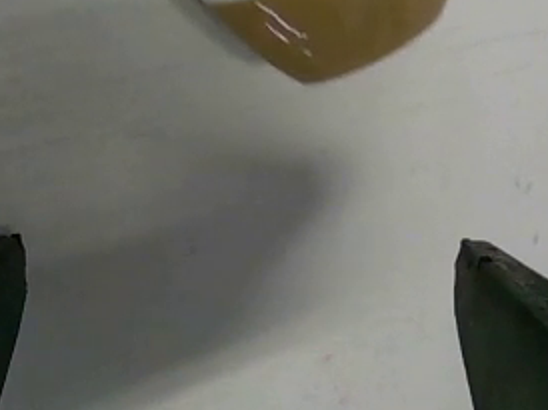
- distance camera the spot at x=473, y=183
- 21.4 centimetres
- Using depth, how far is the spot at x=417, y=101 from the spot at x=473, y=183?
- 3.8 centimetres
- Which is more close to camera, the spot at x=509, y=293 or the spot at x=7, y=169?
- The spot at x=509, y=293
- Which would the camera see as farther away: the spot at x=455, y=165 or the spot at x=199, y=9?
- The spot at x=455, y=165
- Let me know the depth of the spot at x=125, y=95.
- 14.6 centimetres
- Compute the depth of the spot at x=417, y=101 in camera coordinates.
- 18.7 centimetres
